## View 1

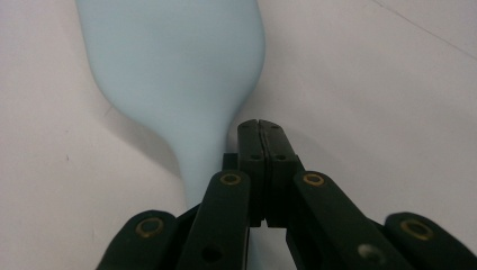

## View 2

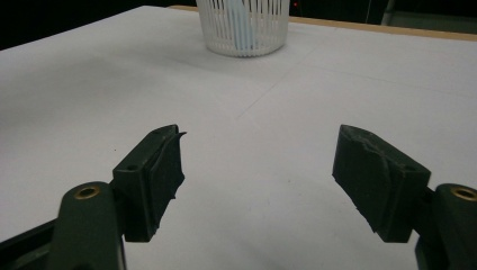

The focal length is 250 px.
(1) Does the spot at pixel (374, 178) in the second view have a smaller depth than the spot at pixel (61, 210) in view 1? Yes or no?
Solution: Yes
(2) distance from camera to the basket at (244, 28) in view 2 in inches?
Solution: 12
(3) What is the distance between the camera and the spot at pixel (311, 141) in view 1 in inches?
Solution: 5
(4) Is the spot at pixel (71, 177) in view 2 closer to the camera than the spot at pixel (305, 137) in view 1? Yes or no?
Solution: No
